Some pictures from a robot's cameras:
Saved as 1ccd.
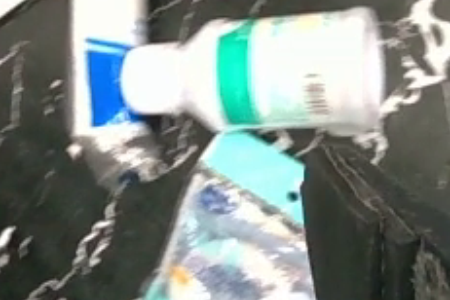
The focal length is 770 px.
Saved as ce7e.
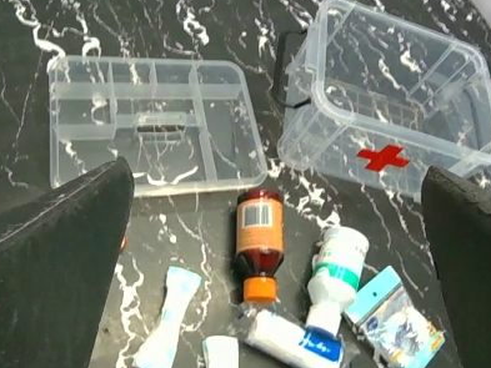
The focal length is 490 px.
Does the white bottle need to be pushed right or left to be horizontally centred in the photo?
left
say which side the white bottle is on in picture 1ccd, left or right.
right
